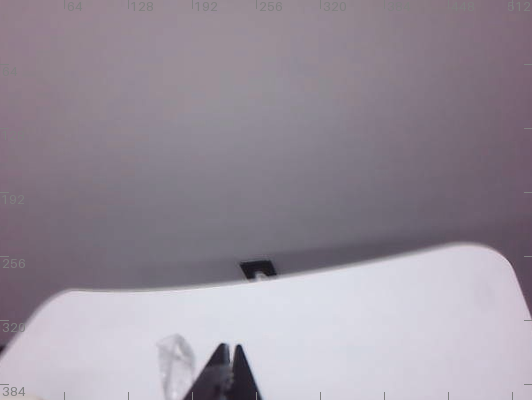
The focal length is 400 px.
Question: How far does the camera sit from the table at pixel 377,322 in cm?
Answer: 45 centimeters

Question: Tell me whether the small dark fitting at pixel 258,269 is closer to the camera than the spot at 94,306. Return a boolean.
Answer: false

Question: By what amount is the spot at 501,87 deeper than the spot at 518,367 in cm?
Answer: 28 centimeters

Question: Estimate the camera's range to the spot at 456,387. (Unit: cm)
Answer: 37 centimeters

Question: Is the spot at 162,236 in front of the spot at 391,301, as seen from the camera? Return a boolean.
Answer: false

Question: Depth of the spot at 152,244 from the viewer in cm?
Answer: 104 centimeters

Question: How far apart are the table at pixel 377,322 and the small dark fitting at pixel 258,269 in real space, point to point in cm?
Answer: 59 centimeters

